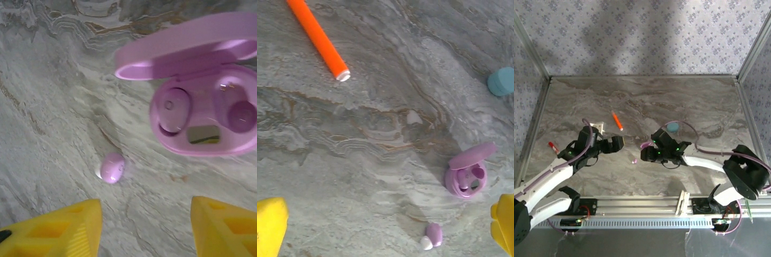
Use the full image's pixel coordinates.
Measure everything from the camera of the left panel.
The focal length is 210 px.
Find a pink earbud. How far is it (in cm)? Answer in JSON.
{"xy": [110, 167], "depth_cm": 14.0}
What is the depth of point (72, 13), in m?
0.17
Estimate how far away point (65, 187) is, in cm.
19.4
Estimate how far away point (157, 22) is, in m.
0.12
